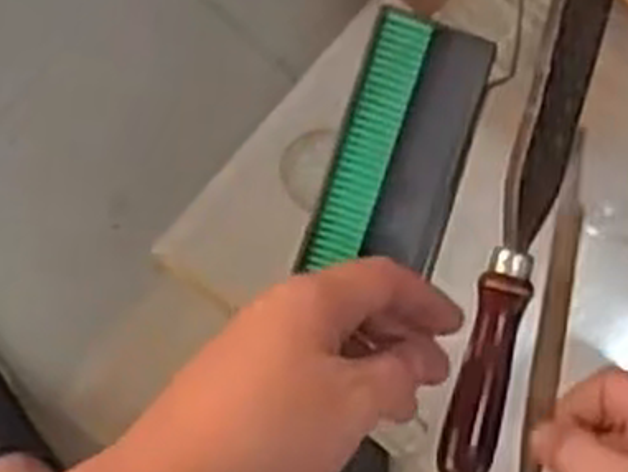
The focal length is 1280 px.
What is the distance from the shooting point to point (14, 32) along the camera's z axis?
1.45m

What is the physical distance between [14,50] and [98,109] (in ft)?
0.36

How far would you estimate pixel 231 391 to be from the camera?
0.48 m

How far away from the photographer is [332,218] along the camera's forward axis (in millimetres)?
636

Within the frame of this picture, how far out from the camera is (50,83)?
1442mm

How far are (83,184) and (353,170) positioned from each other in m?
0.83

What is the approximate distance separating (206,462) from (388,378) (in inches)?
3.42

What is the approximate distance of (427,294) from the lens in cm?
55.7

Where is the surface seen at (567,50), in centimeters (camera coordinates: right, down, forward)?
(12.3, -9.0, 61.6)

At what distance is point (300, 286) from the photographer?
1.687ft

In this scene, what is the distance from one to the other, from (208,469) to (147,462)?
0.02 m

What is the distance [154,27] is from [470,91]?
0.84m

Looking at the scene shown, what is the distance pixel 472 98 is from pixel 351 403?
21.1cm

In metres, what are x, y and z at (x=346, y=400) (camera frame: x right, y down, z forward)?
(0.013, 0.063, 0.490)

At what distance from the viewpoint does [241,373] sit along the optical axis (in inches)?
19.22

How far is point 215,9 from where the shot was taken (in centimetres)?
140.5

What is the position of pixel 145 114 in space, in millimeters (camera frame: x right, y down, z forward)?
(-177, -129, 1421)

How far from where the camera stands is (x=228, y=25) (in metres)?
1.40
